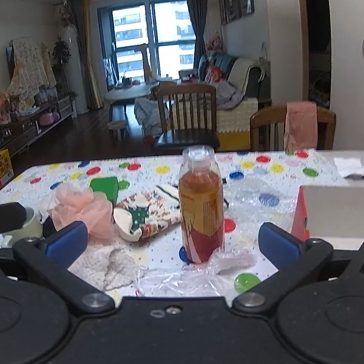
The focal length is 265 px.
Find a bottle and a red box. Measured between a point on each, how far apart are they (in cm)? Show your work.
Bottle: at (202, 204), depth: about 35.2 cm
Red box: at (356, 222), depth: about 36.9 cm
Difference across the image: about 28.3 cm
Depth difference = 36.9 - 35.2 = 1.7 cm
Straight-line distance = sqrt(difference across the image^2 + depth difference^2) = sqrt(28.3^2 + 1.7^2) = 28.4 cm
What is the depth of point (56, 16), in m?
4.05
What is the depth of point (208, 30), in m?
4.34
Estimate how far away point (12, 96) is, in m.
2.95
